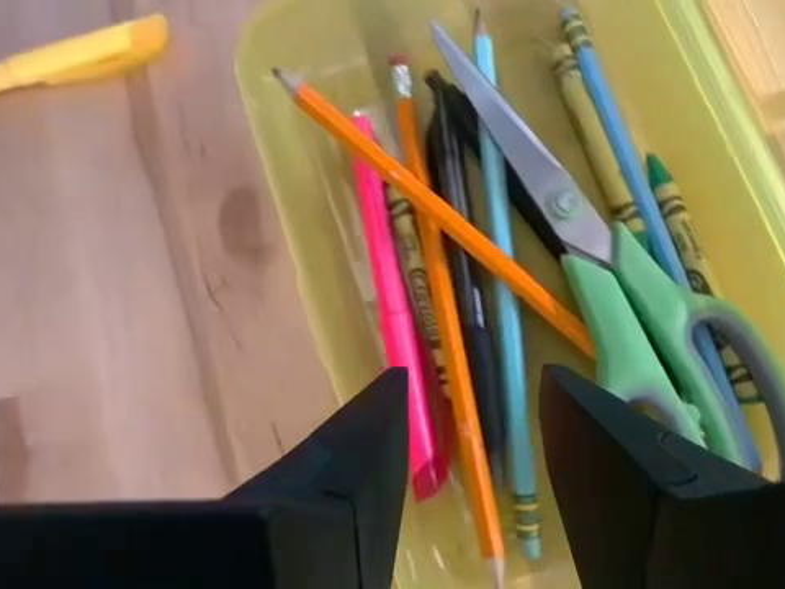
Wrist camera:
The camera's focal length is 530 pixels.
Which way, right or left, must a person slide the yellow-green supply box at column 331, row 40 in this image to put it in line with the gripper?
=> right
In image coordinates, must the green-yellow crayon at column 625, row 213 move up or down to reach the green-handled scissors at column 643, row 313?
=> down
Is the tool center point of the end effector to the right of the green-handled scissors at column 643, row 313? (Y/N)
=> N
